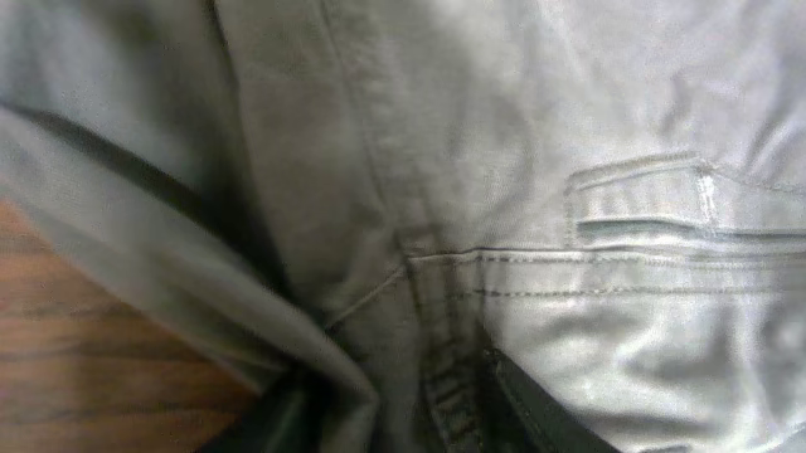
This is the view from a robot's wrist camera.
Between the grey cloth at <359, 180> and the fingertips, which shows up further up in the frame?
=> In the frame, the grey cloth at <359, 180> appears further up.
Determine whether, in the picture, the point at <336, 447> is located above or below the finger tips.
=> In the picture, the point at <336, 447> is below the finger tips.
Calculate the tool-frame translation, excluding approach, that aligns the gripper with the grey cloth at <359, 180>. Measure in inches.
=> Just 0.4 inches to the left and 1.5 inches up.
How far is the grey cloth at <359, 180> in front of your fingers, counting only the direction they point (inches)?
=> 0.9 inches from the fingertips.
